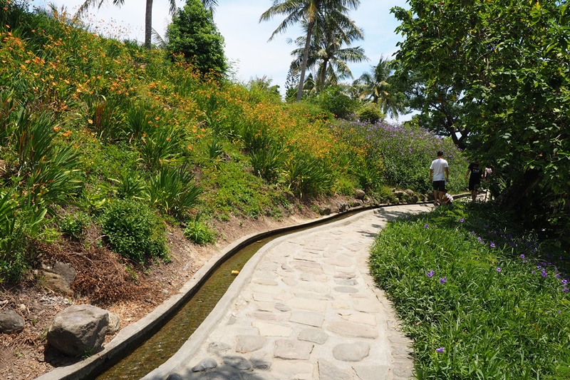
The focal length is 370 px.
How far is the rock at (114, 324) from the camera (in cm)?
356.8
